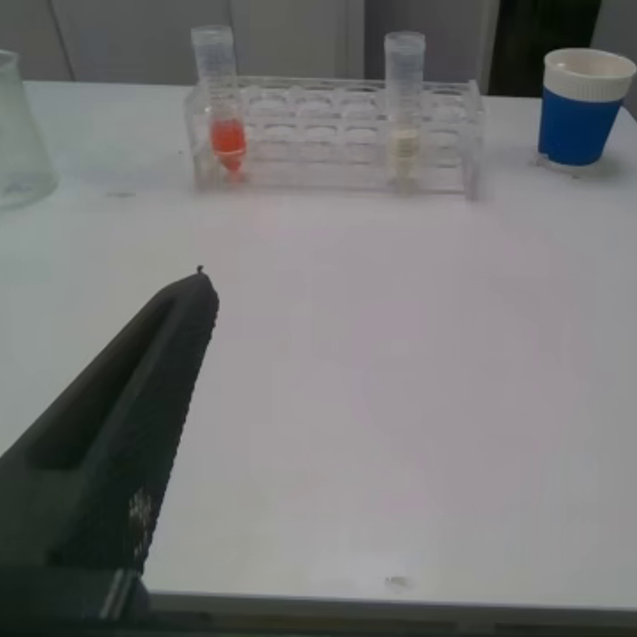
What length does the paper cup at pixel (590,73) have? Use cm. Use a full sentence.
=> The estimated length of the paper cup at pixel (590,73) is 10.0 cm.
Looking at the paper cup at pixel (590,73), how wide is it? Use cm. Use a full sentence.
=> Width-wise, the paper cup at pixel (590,73) comes in at 6.6 cm.
Guess how far the paper cup at pixel (590,73) is from the lens. Use cm. Use a full sentence.
=> From where the picture was taken, the paper cup at pixel (590,73) is about 51.1 cm away.
